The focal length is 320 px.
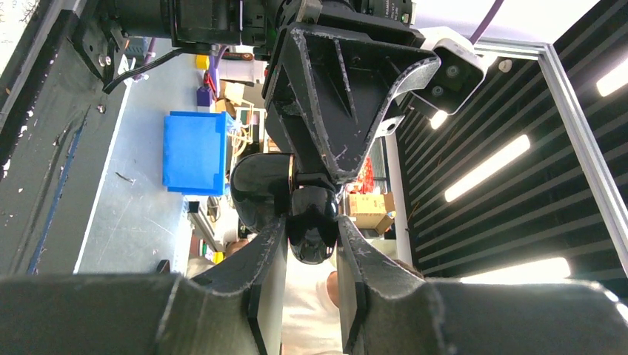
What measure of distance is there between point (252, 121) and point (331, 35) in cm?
428.6

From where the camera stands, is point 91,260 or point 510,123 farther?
point 510,123

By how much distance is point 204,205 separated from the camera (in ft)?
2.718

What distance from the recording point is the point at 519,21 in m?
0.786

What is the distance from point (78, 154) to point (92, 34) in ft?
0.425

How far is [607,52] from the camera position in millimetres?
1889

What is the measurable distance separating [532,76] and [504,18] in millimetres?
2164

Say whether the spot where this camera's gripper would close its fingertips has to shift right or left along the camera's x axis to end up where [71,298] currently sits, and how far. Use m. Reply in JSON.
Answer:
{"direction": "left", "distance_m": 0.023}

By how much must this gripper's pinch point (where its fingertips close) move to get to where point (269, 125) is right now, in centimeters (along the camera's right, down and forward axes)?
(-2.6, -5.3, 4.7)

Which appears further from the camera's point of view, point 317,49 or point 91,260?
point 91,260

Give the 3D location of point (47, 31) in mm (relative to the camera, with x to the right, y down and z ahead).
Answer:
(-245, -137, 288)

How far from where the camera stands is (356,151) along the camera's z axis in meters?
0.144

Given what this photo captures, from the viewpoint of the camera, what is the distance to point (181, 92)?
674 mm

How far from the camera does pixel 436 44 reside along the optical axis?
0.222 meters

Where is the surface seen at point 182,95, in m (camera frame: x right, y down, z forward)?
(-0.286, -0.185, 0.682)

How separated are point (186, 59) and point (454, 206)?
326.9cm

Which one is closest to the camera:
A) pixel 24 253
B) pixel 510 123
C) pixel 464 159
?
pixel 24 253

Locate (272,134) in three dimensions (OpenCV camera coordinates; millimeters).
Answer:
(-26, -28, 194)

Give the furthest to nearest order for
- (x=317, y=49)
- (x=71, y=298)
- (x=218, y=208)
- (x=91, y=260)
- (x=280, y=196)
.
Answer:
(x=218, y=208) > (x=91, y=260) > (x=317, y=49) > (x=280, y=196) > (x=71, y=298)

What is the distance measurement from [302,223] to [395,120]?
136mm

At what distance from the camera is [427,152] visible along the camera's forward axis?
393.3 centimetres

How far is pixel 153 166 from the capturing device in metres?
0.533

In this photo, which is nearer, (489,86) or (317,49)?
(317,49)

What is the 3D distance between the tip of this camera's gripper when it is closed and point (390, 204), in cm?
403.8

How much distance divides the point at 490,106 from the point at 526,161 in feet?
2.260

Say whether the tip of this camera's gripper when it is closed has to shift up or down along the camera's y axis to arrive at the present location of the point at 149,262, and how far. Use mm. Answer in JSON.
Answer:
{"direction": "down", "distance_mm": 120}

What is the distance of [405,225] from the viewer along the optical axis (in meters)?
4.171
